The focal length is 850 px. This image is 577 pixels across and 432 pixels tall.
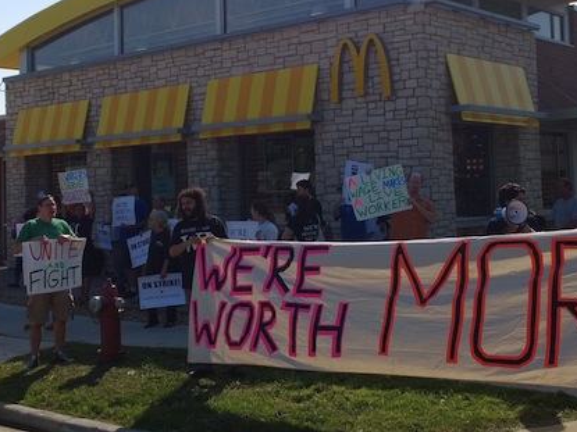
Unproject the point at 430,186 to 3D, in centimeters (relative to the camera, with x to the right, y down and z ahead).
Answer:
(217, -45, 1336)

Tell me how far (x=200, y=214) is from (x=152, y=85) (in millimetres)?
8990

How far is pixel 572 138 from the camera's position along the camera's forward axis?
1834 centimetres

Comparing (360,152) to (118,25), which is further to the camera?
(118,25)

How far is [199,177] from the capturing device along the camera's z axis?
16058 mm

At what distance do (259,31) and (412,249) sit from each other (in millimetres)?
9294

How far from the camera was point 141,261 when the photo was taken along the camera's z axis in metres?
12.3

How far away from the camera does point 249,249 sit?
25.0 feet

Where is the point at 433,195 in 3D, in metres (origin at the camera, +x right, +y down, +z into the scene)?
(2.22, -0.33, 13.40)

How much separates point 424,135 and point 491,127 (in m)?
2.85

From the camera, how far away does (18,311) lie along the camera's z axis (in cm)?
1372

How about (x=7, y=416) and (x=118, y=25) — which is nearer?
(x=7, y=416)

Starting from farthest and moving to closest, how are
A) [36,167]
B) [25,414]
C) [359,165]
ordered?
[36,167] > [359,165] > [25,414]

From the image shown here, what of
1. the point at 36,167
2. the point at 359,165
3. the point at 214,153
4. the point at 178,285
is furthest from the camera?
the point at 36,167

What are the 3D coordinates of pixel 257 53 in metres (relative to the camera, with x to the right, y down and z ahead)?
(-0.56, -2.94, 15.34)

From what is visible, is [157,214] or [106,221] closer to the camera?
[157,214]

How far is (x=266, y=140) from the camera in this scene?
15942 millimetres

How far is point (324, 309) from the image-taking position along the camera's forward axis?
7098 millimetres

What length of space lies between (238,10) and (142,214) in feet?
15.8

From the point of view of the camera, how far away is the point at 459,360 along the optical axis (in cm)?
642

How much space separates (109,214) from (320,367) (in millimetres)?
11602

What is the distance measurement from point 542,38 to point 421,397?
39.0 feet

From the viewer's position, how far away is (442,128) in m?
13.6
